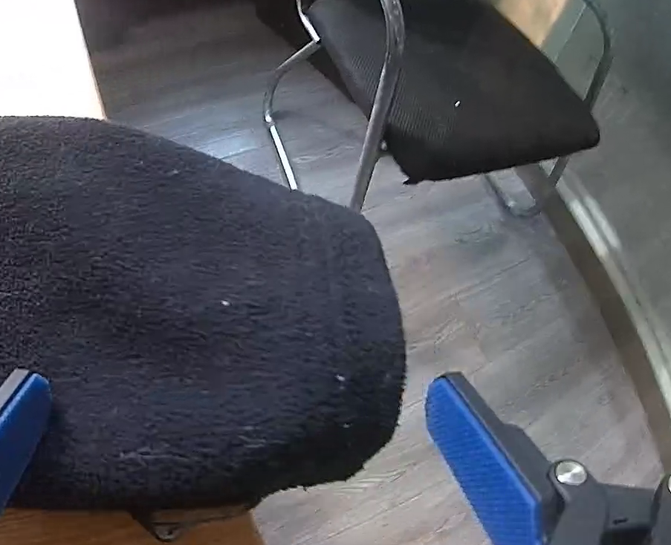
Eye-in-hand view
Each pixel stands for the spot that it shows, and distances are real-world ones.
How far is point (414, 397) to point (417, 363)? A rough figure will do. Roughly 72 mm.
What is the depth value of point (583, 227)? A rough figure will do. Approximately 1104 mm.
Where along the depth axis is point (513, 389), counting from the camera? A rough figure will do. Somewhere near 957 mm.
Please give distance of point (513, 389) from point (253, 62). A rough figure will do. Estimated: 1086 mm.
Measured from the camera, is point (536, 464) farther than point (417, 363)? No.
For this image, determine the depth of point (414, 397). A rough figure will do. Close to 913 mm.
Tell me how far into the scene point (52, 280) sits, measured from the camera. A rough figure will do. Its depth is about 115 mm.
What's the camera's distance to point (253, 62)? A rough figure will do. Roughly 1193 mm.
